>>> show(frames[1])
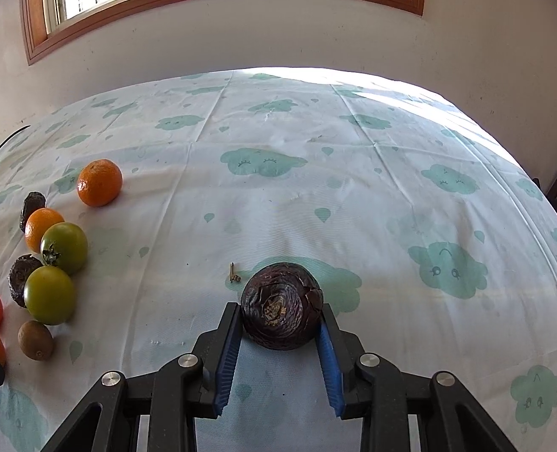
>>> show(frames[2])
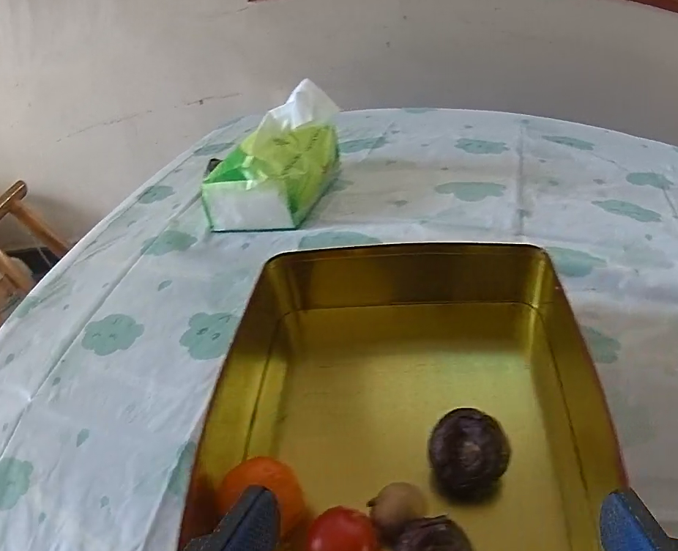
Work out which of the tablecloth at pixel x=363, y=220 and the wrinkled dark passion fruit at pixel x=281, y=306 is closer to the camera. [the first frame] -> The wrinkled dark passion fruit.
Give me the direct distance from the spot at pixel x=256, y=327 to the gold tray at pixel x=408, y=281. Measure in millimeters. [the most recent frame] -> 99 mm.
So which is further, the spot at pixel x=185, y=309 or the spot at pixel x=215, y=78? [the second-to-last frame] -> The spot at pixel x=215, y=78.
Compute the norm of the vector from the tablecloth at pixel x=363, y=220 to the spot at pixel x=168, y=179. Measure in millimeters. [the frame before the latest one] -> 157 mm.
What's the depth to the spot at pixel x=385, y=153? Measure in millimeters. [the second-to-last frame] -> 236 mm.
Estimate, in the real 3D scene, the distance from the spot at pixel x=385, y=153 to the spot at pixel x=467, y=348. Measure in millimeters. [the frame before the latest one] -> 191 mm.
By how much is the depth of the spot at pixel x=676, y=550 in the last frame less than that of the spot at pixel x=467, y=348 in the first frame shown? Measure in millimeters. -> 48 mm.
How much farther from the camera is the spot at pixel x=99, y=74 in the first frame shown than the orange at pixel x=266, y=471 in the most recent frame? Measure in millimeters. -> 500 mm.
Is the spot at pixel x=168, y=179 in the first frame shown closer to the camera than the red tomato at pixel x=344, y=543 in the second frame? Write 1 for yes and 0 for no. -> 0
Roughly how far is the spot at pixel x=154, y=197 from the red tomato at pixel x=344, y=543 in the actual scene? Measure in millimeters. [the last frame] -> 492 mm.
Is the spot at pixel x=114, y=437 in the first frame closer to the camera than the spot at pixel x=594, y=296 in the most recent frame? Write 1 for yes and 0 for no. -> 1
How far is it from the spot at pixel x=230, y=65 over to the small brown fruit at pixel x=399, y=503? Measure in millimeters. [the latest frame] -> 1127 mm.
